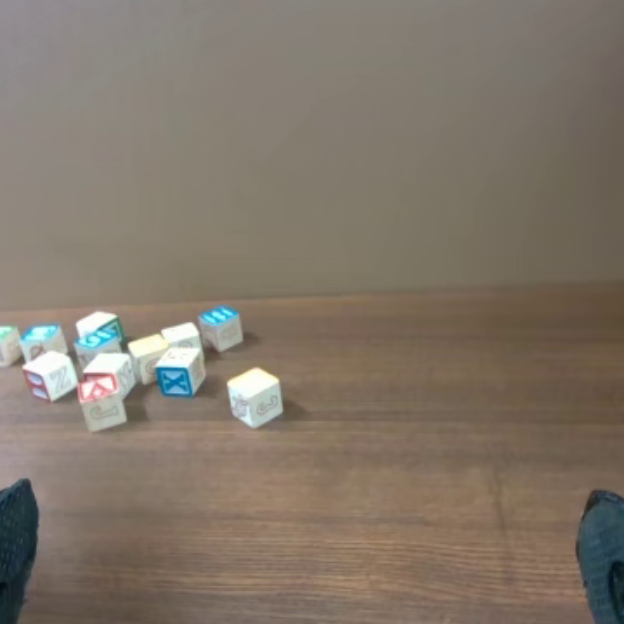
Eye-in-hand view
<question>If the pale cube located at [146, 349] were pushed to the right in the image, would it end up nearer the photo's centre?</question>
<answer>Yes.</answer>
<question>Would the bird cube located at [181, 366] be on the left or right hand side of a person facing the camera head-on?</question>
<answer>Right.</answer>
<question>If I crop the image to keep only what lies right of the gripper, will the pale cube located at [146, 349] still be in the crop?</question>
<answer>No.</answer>
<question>If the robot was trying to centre the bird cube located at [181, 366], did its aim overshoot to the right?</question>
<answer>Yes.</answer>
